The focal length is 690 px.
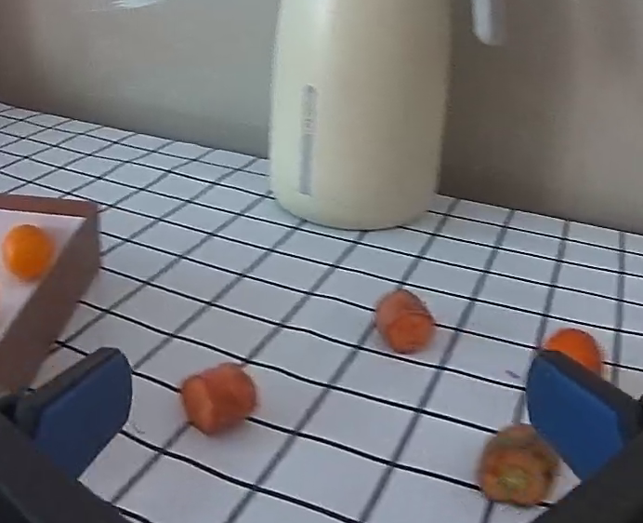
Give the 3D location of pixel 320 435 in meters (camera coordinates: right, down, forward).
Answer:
(-0.001, 0.082, 0.320)

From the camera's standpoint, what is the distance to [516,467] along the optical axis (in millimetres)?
275

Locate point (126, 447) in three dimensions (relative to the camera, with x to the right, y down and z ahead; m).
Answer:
(-0.089, 0.086, 0.304)

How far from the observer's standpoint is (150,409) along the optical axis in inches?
12.93

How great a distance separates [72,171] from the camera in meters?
0.593

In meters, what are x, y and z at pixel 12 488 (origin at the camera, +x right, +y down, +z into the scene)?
(-0.034, 0.026, 0.069)

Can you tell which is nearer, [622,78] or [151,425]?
[151,425]

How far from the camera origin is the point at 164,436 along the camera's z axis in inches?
12.30

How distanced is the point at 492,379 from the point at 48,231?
0.941 ft

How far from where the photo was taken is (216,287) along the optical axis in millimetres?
437

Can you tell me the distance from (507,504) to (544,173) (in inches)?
14.46

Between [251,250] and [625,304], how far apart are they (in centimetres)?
26.1

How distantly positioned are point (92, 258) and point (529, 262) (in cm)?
30.0

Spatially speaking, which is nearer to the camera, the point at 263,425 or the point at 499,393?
the point at 263,425

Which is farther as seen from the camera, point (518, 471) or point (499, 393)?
point (499, 393)

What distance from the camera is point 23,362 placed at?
0.317 metres

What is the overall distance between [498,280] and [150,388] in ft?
0.797

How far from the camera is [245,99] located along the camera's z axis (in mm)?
673

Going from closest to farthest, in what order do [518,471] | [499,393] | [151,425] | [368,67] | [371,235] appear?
[518,471] → [151,425] → [499,393] → [368,67] → [371,235]

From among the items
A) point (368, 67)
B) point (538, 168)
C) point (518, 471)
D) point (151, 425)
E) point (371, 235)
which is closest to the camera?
point (518, 471)

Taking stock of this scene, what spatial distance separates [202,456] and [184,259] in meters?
0.192

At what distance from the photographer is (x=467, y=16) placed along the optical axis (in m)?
0.547

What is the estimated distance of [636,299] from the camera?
44.3 centimetres
